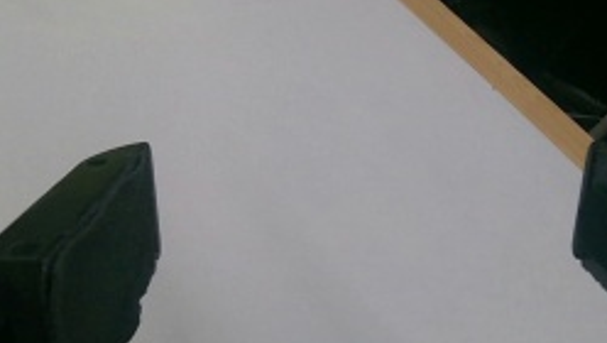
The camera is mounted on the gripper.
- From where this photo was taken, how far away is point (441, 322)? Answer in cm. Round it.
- Roughly 25 centimeters.
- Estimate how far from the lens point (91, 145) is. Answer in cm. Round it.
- Somewhere near 24 centimeters.
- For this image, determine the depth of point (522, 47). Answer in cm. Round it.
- Roughly 176 centimeters.
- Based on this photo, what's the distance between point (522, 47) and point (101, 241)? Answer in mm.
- Straight line: 1907 millimeters.
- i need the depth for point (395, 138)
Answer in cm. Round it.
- 33 centimeters.
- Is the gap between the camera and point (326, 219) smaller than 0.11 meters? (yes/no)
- No.
